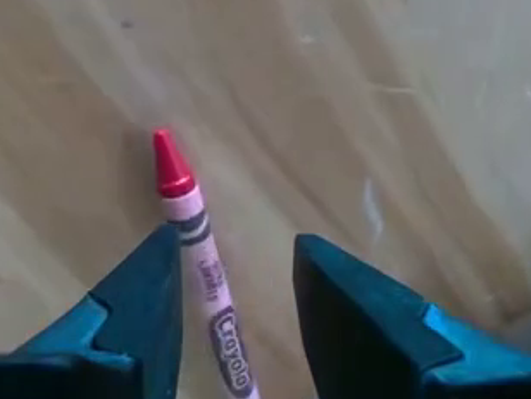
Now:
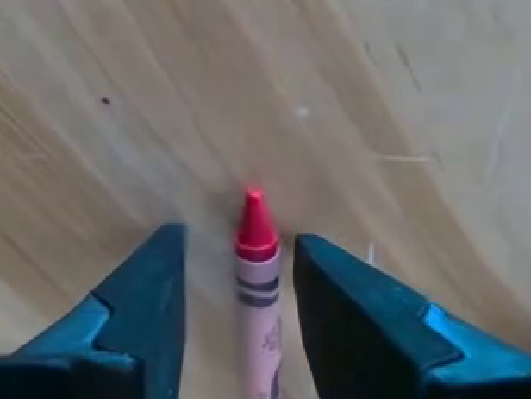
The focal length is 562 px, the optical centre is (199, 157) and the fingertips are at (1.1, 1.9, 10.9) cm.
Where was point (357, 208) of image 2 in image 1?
[356, 141]
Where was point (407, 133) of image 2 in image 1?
[402, 64]
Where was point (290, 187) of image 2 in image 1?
[292, 117]
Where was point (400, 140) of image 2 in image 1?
[395, 71]
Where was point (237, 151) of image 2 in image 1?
[245, 79]
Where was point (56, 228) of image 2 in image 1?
[69, 154]
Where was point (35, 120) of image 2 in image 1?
[58, 43]
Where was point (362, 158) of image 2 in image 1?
[361, 88]
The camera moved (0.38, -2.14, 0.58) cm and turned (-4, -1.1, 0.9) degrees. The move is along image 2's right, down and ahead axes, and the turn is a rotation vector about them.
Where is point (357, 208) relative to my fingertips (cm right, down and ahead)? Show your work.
Same point in image 1: (356, 141)
Lens distortion: small
Without the rotation = (356, 141) rotated by (4, 1.1, -0.9) degrees = (368, 99)
Shift in y = 99 - 208 = -109 px
Pixels from centre = 99 - 157 = -58 px
Depth = (focal length * move down - pixels from centre * move ahead) / shift = (562 * (-2.14) - (-58) * 0.58) / (-109) = (-1202.68 - (-33.64)) / (-109) = -1169.04 / (-109) = 10.7 cm
Right of the camera = (x - centre x) * depth / focal length = (357 - 199) * 10.7 / 562 = 3.0 cm
Down from the camera = (y - centre y) * depth / focal length = (208 - 157) * 10.7 / 562 = 1.0 cm
From the fingertips = (right, down, depth) - fingertips = (3.0, 1.0, 10.7) - (1.1, 1.9, 10.9) = (1.9, -0.9, -0.2) cm
Between the fingers? yes
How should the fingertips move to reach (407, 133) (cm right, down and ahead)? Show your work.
Same point in image 1: (402, 64)
Lens distortion: small
Without the rotation = (402, 64) rotated by (4, 1.1, -0.9) degrees = (415, 19)
Shift in y = 19 - 133 = -114 px
Pixels from centre = 19 - 157 = -138 px
Depth = (focal length * move down - pixels from centre * move ahead) / shift = (562 * (-2.14) - (-138) * 0.58) / (-114) = (-1202.68 - (-80.04)) / (-114) = -1122.64 / (-114) = 9.8 cm
Right of the camera = (x - centre x) * depth / focal length = (407 - 199) * 9.8 / 562 = 3.6 cm
Down from the camera = (y - centre y) * depth / focal length = (133 - 157) * 9.8 / 562 = -0.4 cm
From the fingertips = (right, down, depth) - fingertips = (3.6, -0.4, 9.8) - (1.1, 1.9, 10.9) = (2.5, -2.3, -1.1) cm
Between the fingers? no
